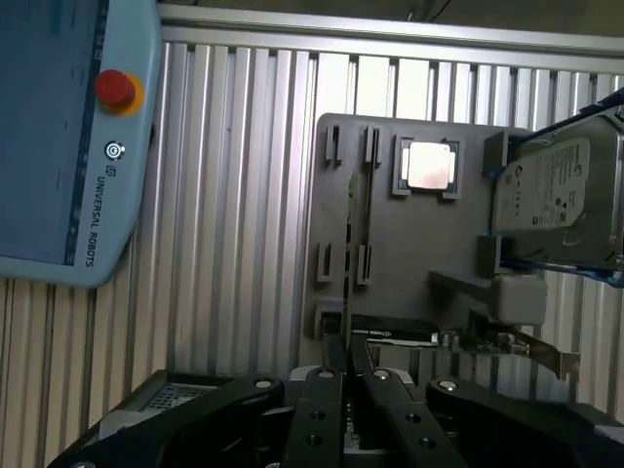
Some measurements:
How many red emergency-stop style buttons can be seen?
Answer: One
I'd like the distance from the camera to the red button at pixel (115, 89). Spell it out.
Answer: Thirty-one centimetres
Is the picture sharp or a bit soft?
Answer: A bit soft
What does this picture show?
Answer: A robot gripper reaches over a grey fixture holding computer parts, including a chip and a hard drive, on a ridged metal surface beside a Universal Robots control pendant.
